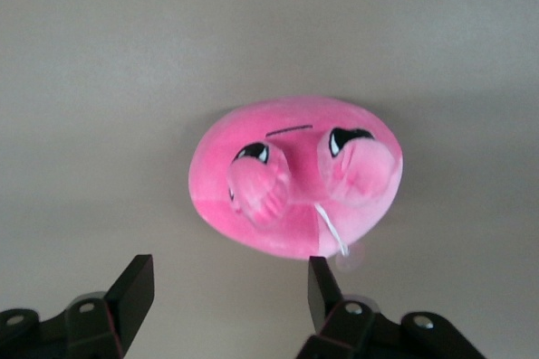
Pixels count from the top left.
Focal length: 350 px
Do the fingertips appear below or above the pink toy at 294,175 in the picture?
below
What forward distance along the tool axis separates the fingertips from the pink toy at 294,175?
about 8.2 cm
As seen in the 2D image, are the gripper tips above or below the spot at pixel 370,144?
below
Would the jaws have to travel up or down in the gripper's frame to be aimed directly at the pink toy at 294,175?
up
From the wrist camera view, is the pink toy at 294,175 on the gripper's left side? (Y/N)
N
